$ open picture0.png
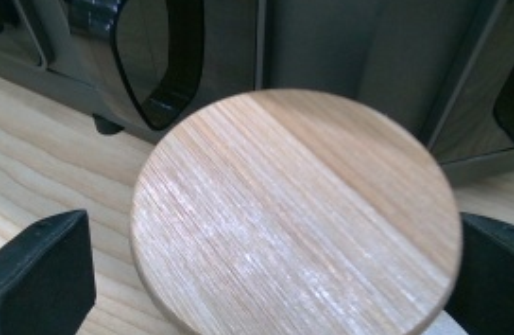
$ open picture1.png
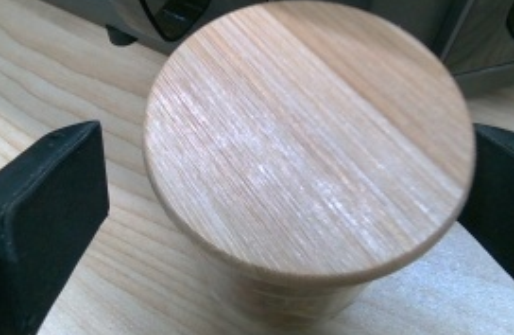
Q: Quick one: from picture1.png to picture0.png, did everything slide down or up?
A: Down.
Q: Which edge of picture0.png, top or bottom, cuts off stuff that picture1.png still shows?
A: Bottom.
